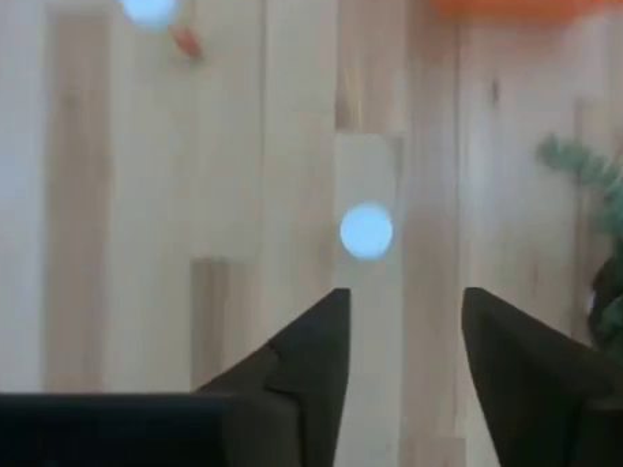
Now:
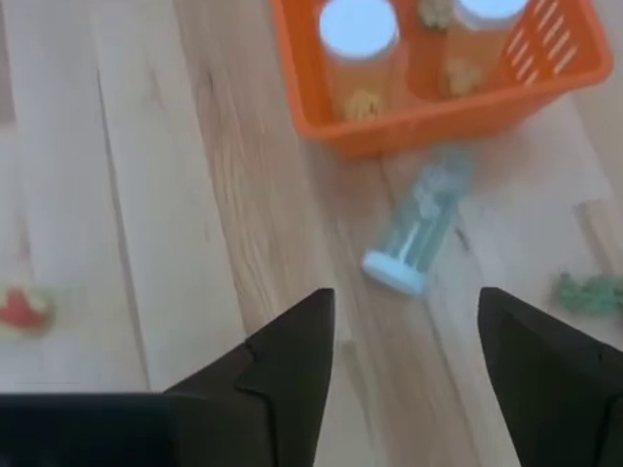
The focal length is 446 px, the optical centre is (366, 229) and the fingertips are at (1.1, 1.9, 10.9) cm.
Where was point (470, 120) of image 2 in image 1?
[536, 8]
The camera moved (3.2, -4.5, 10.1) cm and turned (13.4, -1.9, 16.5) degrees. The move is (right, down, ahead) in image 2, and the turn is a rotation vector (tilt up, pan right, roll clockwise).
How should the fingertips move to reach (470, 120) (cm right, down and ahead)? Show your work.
In image 1: (536, 8)
Lens distortion: small
Without the rotation = (536, 8) rotated by (-13.4, 1.9, -16.5) degrees = (486, 87)
Disparity in y = 87 − 120 = -33 px
Pixels from centre = 87 − 229 = -142 px
Depth = (focal length × move down − pixels from centre × move ahead) ÷ disparity = (446 × (-4.5) − (-142) × 10.1) ÷ (-33) = (-2007 − (-1434.2)) ÷ (-33) = -572.8 ÷ (-33) = 17.4 cm
Right of the camera = (x − centre x) × depth ÷ focal length = (470 − 366) × 17.4 ÷ 446 = 4.1 cm
Down from the camera = (y − centre y) × depth ÷ focal length = (120 − 229) × 17.4 ÷ 446 = -4.3 cm
Offset = (right, down, depth) − fingertips = (4.1, -4.3, 17.4) − (1.1, 1.9, 10.9) = (3.0, -6.2, 6.5) cm
Would the fingertips close on that exact spot? no
